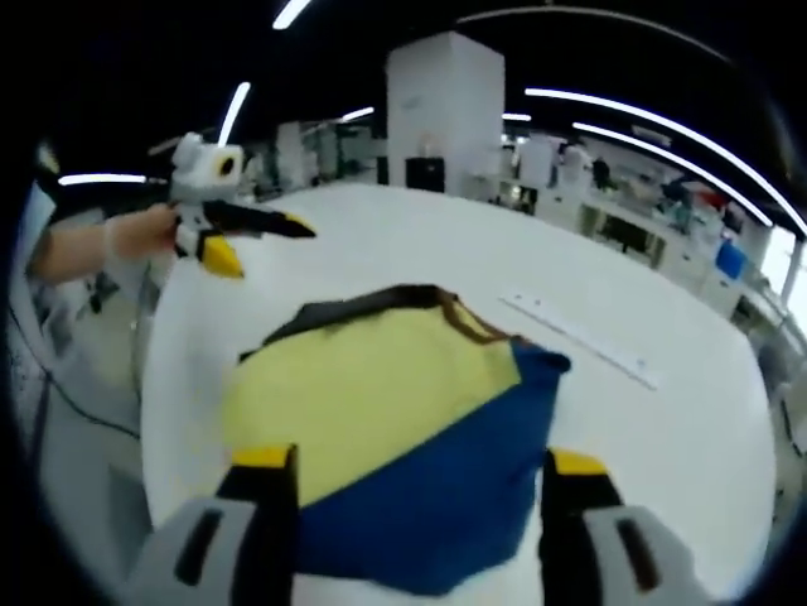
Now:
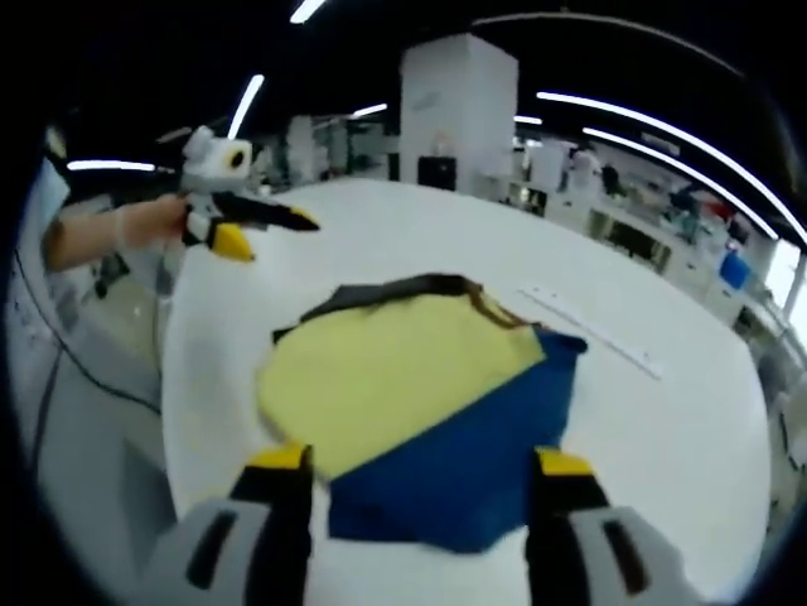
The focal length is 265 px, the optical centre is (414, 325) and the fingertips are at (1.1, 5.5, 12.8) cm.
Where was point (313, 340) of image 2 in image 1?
[278, 362]
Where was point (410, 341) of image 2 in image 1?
[375, 362]
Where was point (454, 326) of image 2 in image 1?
[425, 341]
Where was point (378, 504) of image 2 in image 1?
[345, 539]
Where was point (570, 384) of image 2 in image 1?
[551, 406]
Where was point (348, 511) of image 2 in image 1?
[313, 546]
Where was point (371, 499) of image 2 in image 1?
[337, 533]
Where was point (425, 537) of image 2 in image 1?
[389, 578]
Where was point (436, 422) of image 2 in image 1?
[408, 448]
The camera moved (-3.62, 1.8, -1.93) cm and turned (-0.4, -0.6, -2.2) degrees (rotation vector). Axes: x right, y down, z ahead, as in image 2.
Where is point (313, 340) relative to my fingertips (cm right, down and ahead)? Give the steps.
Same point in image 1: (278, 362)
Lens distortion: too large to triangulate
Depth by eye ≈ 26.6 cm
Right of the camera ≈ -10.8 cm
Down from the camera ≈ 1.6 cm
From the fingertips = (right, down, depth) - fingertips = (-10.8, 1.6, 26.6) - (1.1, 5.5, 12.8) = (-11.9, -3.9, 13.8) cm
Between the fingers? no
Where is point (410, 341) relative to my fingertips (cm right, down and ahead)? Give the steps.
Same point in image 1: (375, 362)
Lens distortion: small
Corrected for the turn = (375, 362) rotated by (0.4, 0.6, 2.2) degrees = (377, 359)
Parallax in x = 377 - 410 = -33 px
Pixels from centre = 377 - 414 = -37 px
Depth = (focal length × move right - pixels from centre × move ahead) / parallax = (265 × (-3.62) - (-37) × (-1.93)) / (-33) = (-959.3 - 71.41) / (-33) = -1030.71 / (-33) = 31.2 cm
Right of the camera = (x - centre x) × depth / focal length = (410 - 414) × 31.2 / 265 = -0.5 cm
Down from the camera = (y - centre y) × depth / focal length = (341 - 325) × 31.2 / 265 = 1.9 cm
From the fingertips = (right, down, depth) - fingertips = (-0.5, 1.9, 31.2) - (1.1, 5.5, 12.8) = (-1.6, -3.6, 18.4) cm
Between the fingers? no
